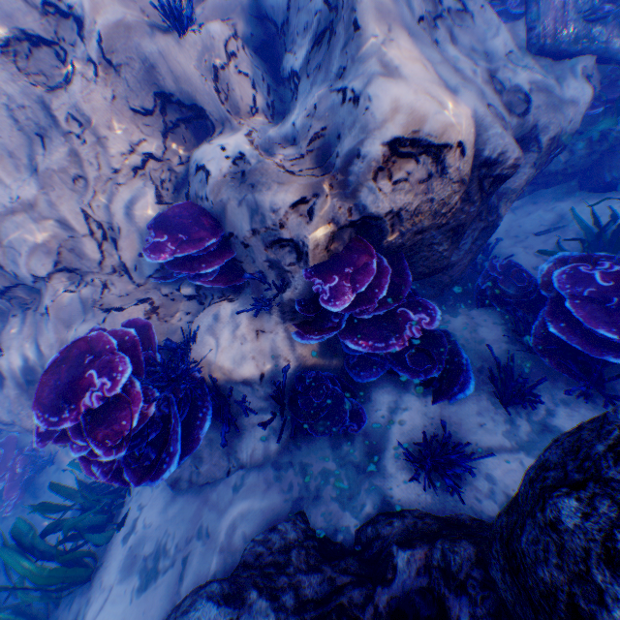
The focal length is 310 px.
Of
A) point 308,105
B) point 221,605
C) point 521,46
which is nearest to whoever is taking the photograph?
point 221,605

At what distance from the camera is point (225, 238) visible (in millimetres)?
3596

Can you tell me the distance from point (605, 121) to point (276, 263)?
5510mm

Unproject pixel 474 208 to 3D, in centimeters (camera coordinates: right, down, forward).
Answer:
(171, -106, 323)

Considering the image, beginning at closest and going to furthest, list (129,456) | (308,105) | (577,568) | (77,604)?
(577,568) → (129,456) → (308,105) → (77,604)

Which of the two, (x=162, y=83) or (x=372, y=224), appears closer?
(x=372, y=224)

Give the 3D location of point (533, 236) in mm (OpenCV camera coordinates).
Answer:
(3844, -1259, 5336)

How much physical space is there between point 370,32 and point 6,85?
3984 millimetres

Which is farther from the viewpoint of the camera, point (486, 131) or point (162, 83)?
point (162, 83)

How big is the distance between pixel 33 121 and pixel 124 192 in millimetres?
1177

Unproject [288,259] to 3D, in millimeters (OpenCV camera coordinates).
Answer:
(-235, -549, 3344)

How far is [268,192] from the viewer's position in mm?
3055

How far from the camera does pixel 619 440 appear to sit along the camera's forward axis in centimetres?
154

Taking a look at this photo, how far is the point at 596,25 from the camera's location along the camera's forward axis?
174 inches

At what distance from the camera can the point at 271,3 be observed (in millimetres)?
4109

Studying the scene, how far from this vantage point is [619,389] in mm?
2988

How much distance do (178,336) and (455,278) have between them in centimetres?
398

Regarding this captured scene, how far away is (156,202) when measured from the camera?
4.00 metres

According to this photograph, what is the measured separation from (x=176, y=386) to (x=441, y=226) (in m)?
3.16

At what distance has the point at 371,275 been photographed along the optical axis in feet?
10.1

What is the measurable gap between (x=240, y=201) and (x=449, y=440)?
3.17 m

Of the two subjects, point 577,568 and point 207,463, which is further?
point 207,463

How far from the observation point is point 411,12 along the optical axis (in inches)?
131
